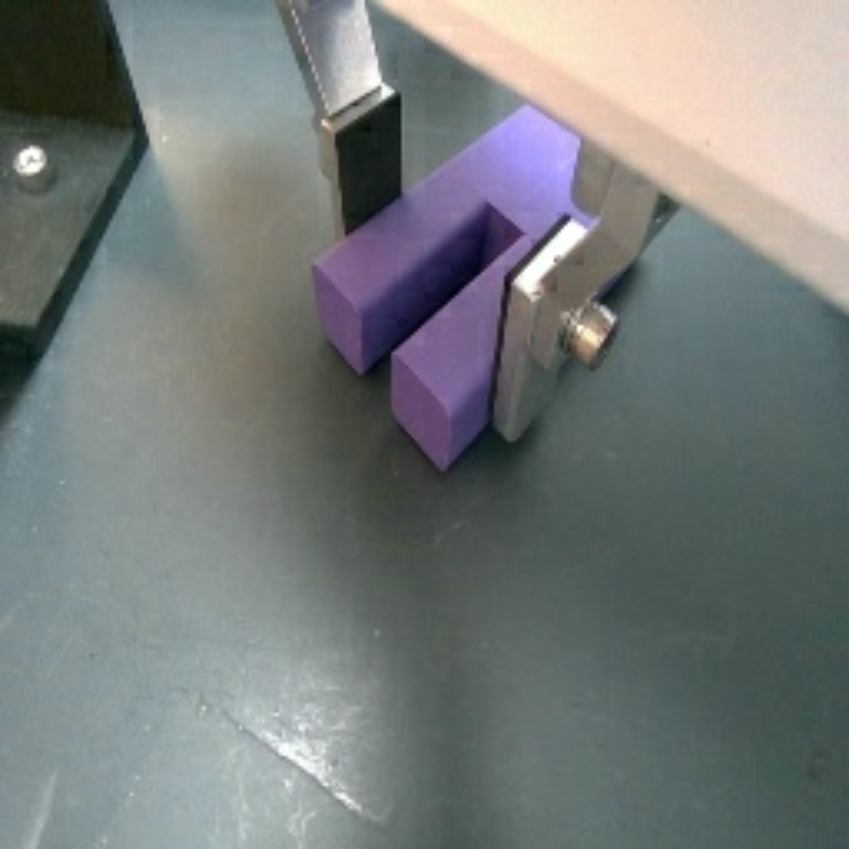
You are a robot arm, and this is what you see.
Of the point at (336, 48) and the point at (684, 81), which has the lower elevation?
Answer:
point at (336, 48)
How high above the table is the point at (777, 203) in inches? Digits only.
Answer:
3.3
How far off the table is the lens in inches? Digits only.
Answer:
4.7
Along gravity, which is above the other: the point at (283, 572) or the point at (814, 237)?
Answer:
point at (814, 237)
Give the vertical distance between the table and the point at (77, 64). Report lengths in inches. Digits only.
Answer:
0.9
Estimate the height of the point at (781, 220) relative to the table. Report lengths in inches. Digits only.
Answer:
3.2
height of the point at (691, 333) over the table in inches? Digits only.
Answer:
0.0
